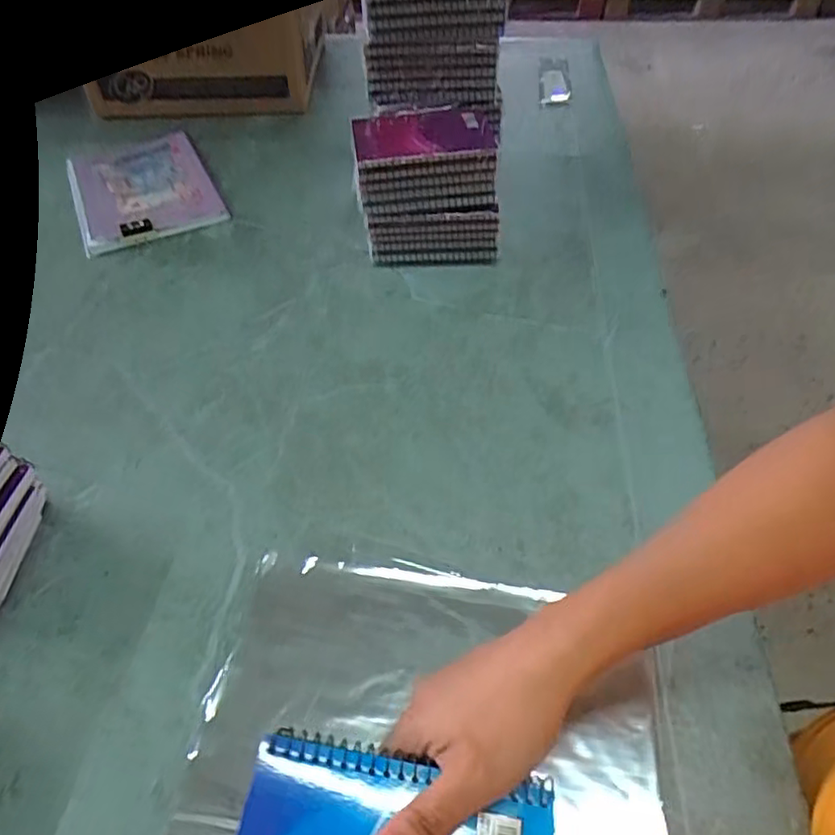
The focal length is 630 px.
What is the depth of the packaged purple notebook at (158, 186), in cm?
75.9
